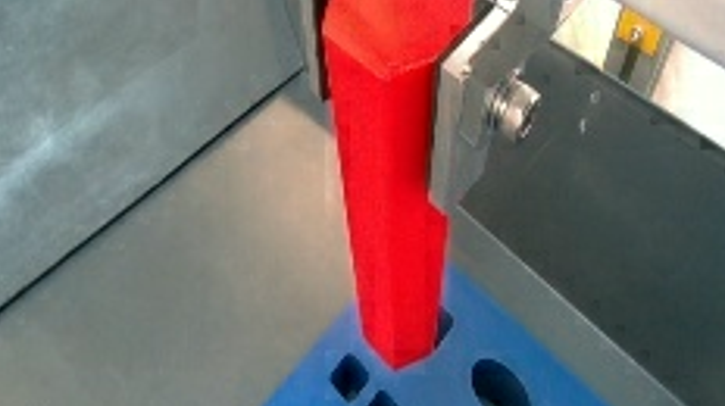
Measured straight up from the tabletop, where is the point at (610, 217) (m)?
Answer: 0.088 m
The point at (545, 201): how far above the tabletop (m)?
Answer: 0.064 m
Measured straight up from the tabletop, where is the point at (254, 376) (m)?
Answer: 0.000 m
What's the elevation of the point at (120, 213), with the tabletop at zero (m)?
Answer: 0.000 m
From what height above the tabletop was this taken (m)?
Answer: 0.375 m
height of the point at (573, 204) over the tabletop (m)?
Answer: 0.078 m
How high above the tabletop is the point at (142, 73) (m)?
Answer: 0.062 m
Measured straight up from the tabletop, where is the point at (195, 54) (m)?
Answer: 0.053 m
